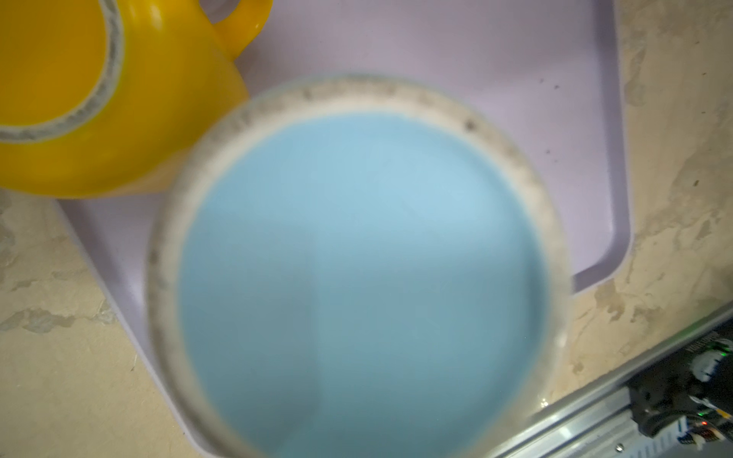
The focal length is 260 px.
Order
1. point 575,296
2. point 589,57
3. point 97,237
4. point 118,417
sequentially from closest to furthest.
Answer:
point 97,237, point 118,417, point 589,57, point 575,296

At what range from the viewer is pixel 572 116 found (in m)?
0.205

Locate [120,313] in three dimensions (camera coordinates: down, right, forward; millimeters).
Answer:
(52, -139, 154)

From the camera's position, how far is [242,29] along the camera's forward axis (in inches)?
5.13

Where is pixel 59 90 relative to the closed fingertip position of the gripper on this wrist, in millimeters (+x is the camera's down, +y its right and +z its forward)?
(-81, -71, -31)

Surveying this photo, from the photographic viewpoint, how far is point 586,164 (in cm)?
21.4

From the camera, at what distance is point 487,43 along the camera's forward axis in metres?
0.182

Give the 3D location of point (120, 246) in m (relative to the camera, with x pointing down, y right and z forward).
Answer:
(0.015, -0.142, 0.158)

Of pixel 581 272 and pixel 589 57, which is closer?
pixel 589 57

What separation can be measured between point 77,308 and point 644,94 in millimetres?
454

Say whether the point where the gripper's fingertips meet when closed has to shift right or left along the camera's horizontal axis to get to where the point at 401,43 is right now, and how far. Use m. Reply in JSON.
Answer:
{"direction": "right", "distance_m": 0.034}

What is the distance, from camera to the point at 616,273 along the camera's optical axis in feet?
0.806

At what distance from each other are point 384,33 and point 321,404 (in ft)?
0.627

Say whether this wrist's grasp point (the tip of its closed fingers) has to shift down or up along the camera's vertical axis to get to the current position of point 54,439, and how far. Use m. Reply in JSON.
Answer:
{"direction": "down", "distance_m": 0.087}

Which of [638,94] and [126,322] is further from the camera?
[638,94]

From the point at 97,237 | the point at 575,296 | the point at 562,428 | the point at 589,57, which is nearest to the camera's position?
the point at 97,237

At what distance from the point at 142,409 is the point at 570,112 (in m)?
0.381

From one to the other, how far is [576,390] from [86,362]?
0.421m

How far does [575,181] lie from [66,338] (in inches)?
15.27

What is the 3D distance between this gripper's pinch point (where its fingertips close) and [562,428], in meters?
0.316

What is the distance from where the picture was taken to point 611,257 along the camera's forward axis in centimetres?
23.1

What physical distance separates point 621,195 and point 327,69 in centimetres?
26.2

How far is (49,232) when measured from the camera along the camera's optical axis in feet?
0.500

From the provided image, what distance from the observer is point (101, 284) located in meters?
0.150

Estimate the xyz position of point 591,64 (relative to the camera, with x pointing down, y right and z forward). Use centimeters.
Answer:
(-11.4, 18.8, 20.0)

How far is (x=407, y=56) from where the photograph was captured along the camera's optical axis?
0.567ft

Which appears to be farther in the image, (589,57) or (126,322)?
(589,57)
